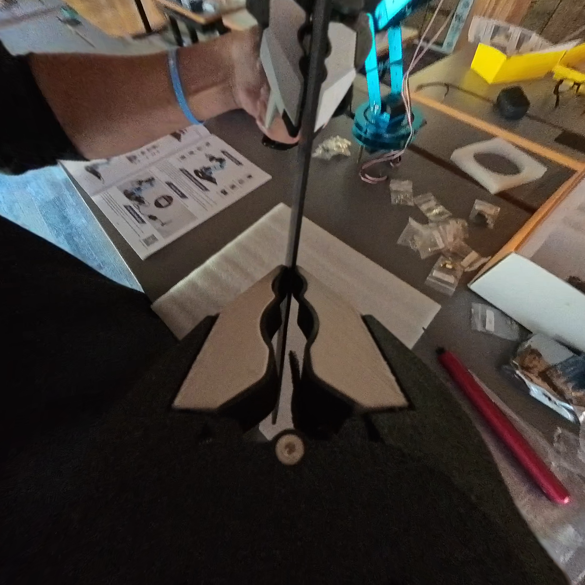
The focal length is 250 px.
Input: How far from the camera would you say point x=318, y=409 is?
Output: About 7.2 cm
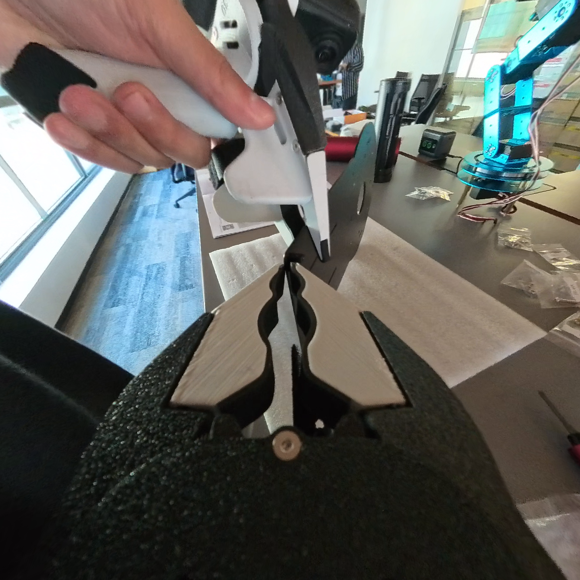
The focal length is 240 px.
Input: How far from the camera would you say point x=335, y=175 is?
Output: About 61.2 cm
